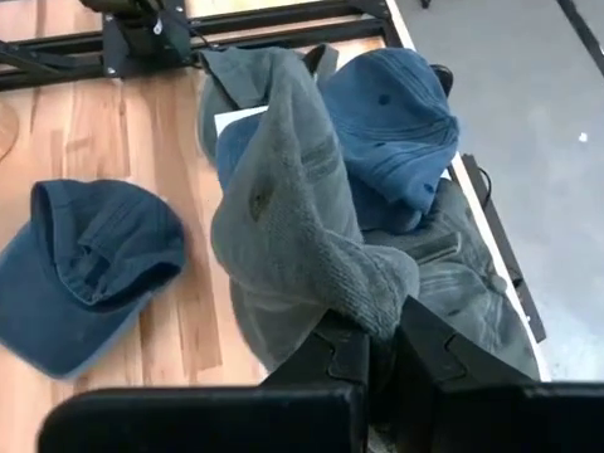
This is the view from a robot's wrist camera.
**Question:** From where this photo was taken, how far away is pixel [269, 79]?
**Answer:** about 0.610 meters

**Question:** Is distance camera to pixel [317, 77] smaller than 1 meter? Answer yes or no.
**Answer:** yes

